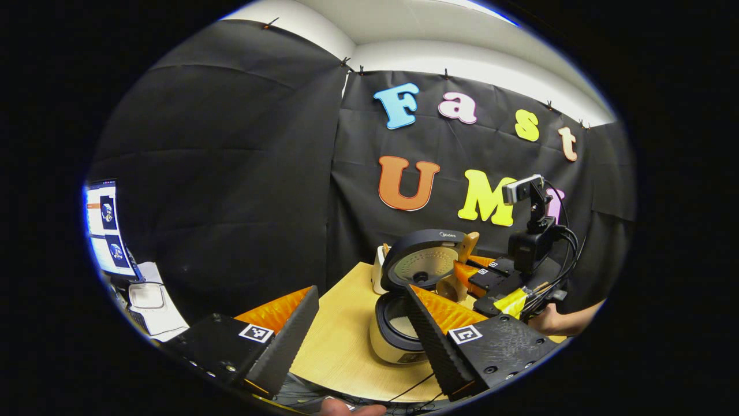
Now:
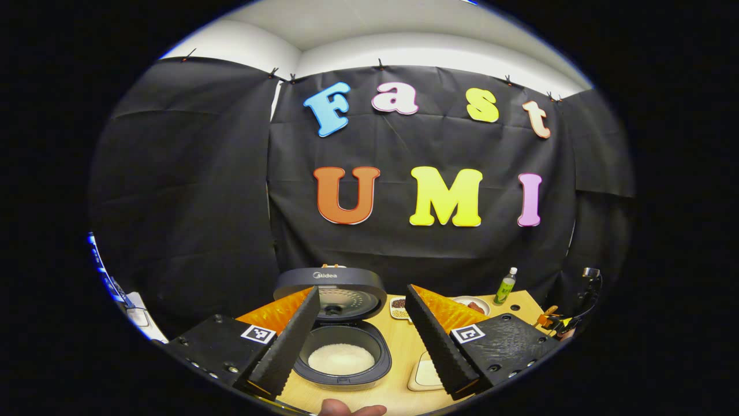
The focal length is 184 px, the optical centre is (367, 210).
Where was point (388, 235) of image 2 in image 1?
[438, 224]
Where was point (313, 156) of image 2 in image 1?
[380, 145]
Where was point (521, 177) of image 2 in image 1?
[549, 191]
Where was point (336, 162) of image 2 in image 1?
[401, 154]
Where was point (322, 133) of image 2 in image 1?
[390, 125]
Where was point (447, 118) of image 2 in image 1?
[498, 132]
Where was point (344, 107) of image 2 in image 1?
[413, 106]
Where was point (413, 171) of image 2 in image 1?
[466, 172]
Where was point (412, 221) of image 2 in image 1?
[460, 214]
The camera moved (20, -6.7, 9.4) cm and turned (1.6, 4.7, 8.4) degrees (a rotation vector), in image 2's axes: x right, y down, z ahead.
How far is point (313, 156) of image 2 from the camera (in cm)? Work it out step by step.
Match in image 1: (380, 145)
Lens distortion: too large to triangulate
Estimated depth ≈ 84.0 cm
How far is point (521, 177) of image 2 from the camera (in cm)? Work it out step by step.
Match in image 1: (549, 191)
Lens distortion: too large to triangulate
Estimated depth ≈ 62.9 cm
